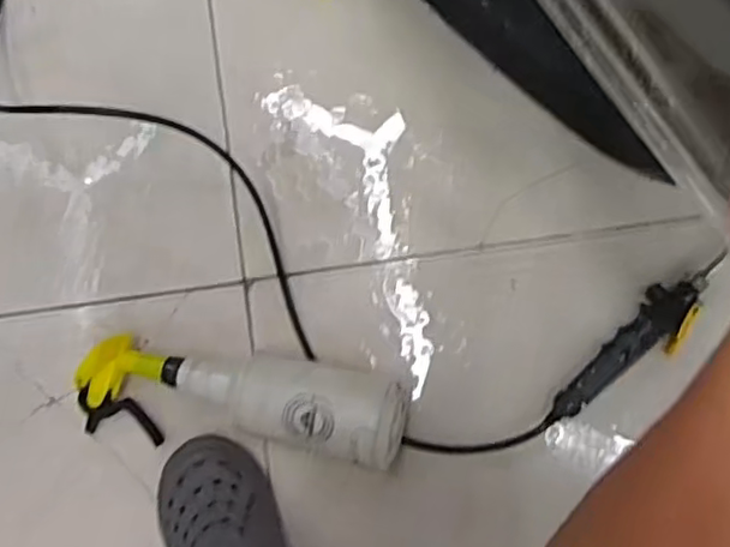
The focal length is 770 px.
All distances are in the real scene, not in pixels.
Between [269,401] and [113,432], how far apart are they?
0.730 feet

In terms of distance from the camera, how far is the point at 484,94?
780 mm

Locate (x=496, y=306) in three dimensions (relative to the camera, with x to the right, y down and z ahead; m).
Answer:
(0.133, 0.033, 0.776)

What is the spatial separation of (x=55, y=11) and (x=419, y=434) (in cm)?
61.0

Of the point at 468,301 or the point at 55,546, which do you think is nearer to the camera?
the point at 468,301

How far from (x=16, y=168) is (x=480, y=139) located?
0.52m

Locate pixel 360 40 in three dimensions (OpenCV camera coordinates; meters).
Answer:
(-0.004, -0.246, 0.809)

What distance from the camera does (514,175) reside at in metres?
0.77

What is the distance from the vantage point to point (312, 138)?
0.82 meters

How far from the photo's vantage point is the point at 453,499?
778 mm

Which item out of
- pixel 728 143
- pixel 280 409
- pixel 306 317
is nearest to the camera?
pixel 728 143

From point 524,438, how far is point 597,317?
5.53 inches

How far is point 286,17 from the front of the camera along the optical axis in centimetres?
81.5

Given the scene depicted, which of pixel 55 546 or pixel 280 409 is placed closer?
pixel 280 409

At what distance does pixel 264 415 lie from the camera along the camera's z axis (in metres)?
0.72

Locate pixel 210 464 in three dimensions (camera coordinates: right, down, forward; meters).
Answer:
(-0.155, 0.193, 0.772)

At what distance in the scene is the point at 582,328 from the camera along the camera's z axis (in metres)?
0.75

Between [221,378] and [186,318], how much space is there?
0.08 m

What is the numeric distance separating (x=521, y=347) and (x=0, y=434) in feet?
1.97

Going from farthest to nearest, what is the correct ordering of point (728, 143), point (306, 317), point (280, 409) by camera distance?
point (306, 317)
point (280, 409)
point (728, 143)

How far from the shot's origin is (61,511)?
2.852ft

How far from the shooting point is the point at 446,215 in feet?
2.61
